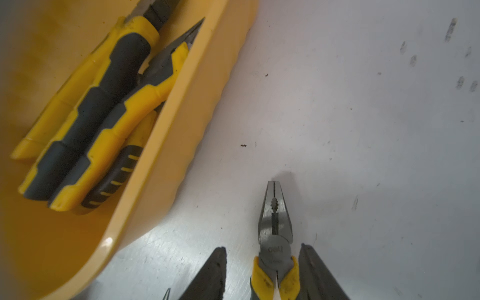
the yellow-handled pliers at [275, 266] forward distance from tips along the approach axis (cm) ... 0.7
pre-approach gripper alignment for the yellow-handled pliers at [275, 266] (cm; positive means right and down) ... 1.4, 2.3
